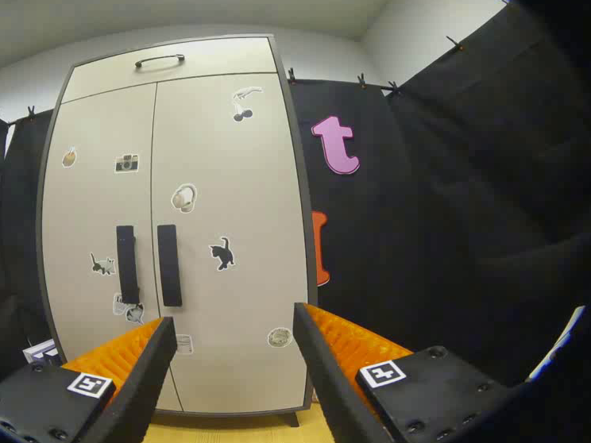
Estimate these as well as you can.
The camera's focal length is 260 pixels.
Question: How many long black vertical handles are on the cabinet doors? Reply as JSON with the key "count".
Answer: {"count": 2}

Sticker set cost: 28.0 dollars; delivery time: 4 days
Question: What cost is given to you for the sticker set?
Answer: The sticker set costs 28.0 dollars.

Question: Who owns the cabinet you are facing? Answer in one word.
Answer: Unknown

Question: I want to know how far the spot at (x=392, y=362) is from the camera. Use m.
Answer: Approx. 0.083 m

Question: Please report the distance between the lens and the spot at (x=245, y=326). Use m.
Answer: Approx. 0.391 m

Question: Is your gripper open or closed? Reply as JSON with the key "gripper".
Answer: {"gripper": "open"}

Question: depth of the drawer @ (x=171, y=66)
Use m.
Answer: Approx. 0.395 m

